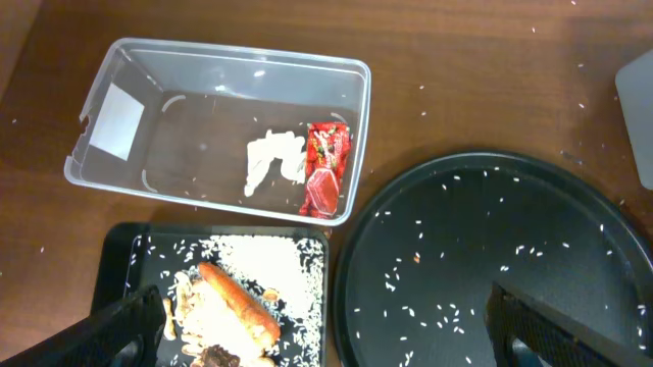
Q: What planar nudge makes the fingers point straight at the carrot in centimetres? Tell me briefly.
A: About 10.0 centimeters left and 21.7 centimeters down.
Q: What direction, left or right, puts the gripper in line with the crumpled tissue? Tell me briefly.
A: Left for the crumpled tissue.
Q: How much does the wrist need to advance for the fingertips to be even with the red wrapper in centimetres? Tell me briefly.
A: Around 31.0 centimeters forward.
